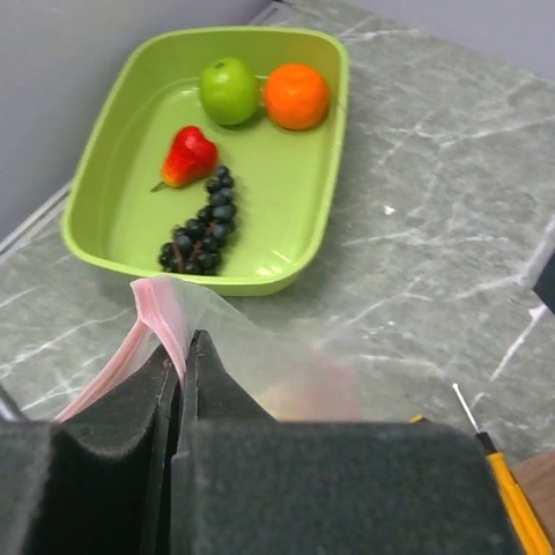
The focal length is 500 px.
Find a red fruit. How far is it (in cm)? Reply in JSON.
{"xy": [190, 161], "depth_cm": 59.3}
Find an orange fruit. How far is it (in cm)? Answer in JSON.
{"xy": [295, 89], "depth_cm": 59.8}
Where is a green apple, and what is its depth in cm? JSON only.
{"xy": [228, 81], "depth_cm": 60.2}
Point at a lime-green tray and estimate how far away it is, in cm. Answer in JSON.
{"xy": [121, 219], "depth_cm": 61.8}
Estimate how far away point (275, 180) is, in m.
0.604
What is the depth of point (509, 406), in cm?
44.7
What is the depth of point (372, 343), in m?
0.496
